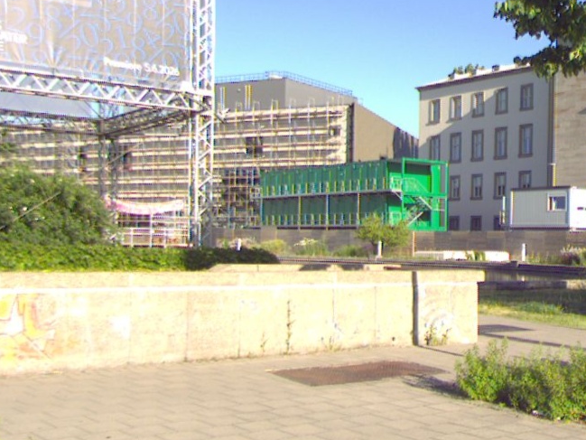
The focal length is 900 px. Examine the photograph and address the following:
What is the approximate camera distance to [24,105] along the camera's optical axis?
20.9 meters

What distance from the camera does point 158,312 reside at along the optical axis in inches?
380

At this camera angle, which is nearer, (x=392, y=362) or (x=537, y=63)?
(x=537, y=63)

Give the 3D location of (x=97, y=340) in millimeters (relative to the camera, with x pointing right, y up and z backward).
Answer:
(-1876, -1147, -9359)

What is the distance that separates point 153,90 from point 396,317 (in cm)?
751

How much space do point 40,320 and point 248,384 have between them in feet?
7.03

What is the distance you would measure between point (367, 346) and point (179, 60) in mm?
8057

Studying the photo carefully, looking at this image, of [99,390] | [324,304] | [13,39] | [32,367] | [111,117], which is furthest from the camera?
[111,117]

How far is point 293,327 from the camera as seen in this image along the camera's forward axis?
10450 mm

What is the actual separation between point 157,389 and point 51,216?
8736mm

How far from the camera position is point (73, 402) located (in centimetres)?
752

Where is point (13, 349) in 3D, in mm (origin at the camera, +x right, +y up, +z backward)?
(-2530, -1164, -8954)

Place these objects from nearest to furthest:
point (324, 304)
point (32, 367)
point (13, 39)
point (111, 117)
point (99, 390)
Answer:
point (99, 390) < point (32, 367) < point (324, 304) < point (13, 39) < point (111, 117)

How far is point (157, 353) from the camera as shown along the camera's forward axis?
965cm

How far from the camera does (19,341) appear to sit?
8.98 m

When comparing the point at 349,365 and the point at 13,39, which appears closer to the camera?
the point at 349,365

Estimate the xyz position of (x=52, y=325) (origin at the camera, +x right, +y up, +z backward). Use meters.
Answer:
(-2.22, -0.98, -9.14)

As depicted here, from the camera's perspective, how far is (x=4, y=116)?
2035cm

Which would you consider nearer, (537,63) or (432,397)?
(432,397)

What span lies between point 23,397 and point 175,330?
229 cm

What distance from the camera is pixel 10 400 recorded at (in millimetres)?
7504

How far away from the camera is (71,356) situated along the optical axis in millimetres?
9238

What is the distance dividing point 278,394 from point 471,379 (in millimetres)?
1687
